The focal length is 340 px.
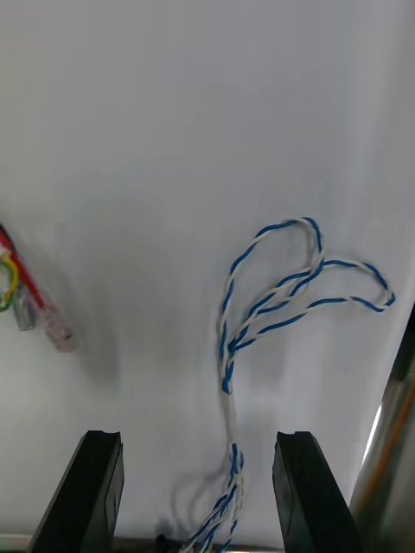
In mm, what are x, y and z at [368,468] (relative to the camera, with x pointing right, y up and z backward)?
(66, -75, -131)

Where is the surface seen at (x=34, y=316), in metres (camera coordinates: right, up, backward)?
(-0.054, -0.013, -0.110)

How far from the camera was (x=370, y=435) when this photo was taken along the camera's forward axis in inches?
5.04

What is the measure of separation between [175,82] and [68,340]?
0.275 feet

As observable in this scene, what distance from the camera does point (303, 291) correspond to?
10.8 centimetres

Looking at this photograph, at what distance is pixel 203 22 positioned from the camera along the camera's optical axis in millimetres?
84

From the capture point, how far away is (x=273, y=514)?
14.2 cm

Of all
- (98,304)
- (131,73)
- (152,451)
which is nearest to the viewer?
(131,73)

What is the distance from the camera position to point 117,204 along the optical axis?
9.8cm

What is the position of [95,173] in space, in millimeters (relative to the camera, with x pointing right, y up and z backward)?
(-29, 29, -95)

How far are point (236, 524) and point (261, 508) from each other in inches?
0.53

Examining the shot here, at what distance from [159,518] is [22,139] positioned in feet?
0.495

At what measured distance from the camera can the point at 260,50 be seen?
8.6 centimetres

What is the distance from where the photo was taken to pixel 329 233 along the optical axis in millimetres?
102

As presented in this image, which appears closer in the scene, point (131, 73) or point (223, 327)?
point (131, 73)

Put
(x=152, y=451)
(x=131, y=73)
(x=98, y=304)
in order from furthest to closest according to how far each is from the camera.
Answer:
(x=152, y=451)
(x=98, y=304)
(x=131, y=73)

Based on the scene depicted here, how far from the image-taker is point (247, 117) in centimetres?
9.1

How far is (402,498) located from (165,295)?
0.110m

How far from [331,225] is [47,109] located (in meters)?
0.086

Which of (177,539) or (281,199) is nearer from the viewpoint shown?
(281,199)

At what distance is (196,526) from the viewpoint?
5.67 inches

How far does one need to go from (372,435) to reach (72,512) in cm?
10.8

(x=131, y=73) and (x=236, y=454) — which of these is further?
(x=236, y=454)
